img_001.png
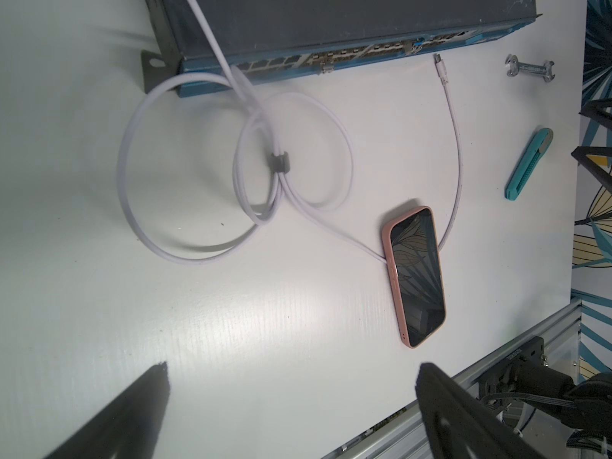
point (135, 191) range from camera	168 mm.
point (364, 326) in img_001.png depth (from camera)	284 mm.
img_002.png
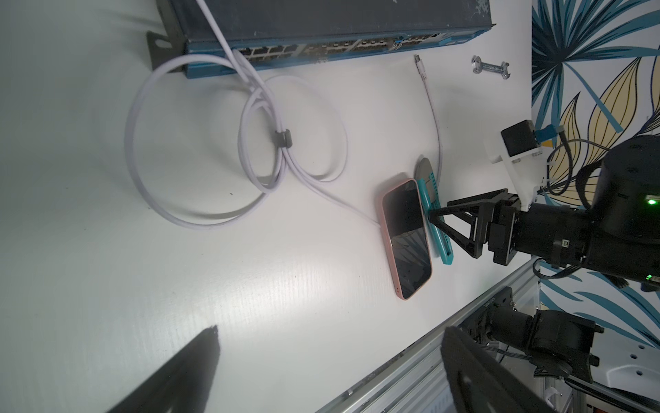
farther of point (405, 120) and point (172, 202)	Point (405, 120).
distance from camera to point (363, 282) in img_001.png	279 mm.
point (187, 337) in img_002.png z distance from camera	186 mm.
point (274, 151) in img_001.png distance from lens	201 mm.
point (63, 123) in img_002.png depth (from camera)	146 mm.
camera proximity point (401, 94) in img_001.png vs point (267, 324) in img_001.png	Point (267, 324) in img_001.png.
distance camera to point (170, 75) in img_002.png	175 mm.
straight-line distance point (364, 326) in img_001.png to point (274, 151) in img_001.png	198 mm.
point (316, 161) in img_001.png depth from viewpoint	239 mm.
